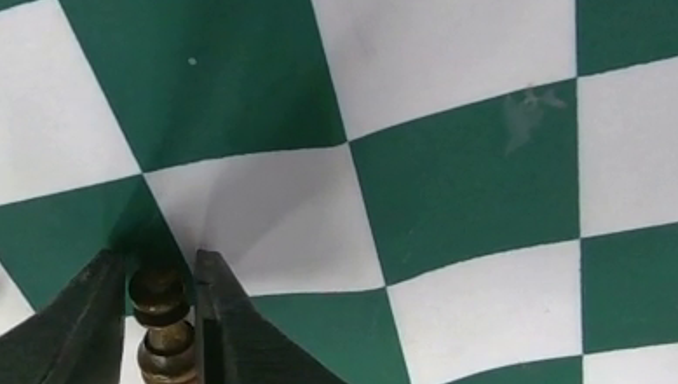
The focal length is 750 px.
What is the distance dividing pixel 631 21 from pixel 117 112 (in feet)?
0.27

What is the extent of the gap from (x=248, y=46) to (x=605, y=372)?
0.12 m

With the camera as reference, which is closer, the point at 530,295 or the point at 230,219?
the point at 230,219

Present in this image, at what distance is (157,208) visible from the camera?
138 millimetres

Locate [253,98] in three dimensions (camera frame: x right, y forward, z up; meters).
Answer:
(-0.014, 0.123, 0.015)

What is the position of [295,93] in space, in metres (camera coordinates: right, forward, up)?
(-0.007, 0.123, 0.016)

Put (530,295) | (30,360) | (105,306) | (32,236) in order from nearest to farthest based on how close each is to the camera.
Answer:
(30,360) → (105,306) → (32,236) → (530,295)

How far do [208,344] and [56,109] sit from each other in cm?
5.2

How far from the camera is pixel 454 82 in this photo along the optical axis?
0.411 feet

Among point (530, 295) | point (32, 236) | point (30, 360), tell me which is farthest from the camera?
point (530, 295)

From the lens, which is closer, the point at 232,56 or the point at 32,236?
the point at 232,56

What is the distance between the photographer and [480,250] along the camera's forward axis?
0.500 ft

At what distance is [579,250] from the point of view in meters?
0.15

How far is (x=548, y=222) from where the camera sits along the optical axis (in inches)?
5.85

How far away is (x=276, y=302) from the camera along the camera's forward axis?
15.8 cm

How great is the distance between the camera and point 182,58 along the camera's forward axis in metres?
0.12

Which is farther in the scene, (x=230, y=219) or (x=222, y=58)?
(x=230, y=219)

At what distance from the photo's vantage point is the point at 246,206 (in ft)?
0.46

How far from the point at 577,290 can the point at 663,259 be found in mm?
16

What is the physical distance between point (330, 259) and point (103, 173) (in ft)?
0.16

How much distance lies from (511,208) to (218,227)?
0.05m

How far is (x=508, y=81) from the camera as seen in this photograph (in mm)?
126

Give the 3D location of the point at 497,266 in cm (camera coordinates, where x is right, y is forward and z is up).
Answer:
(3.0, 15.5, -1.4)
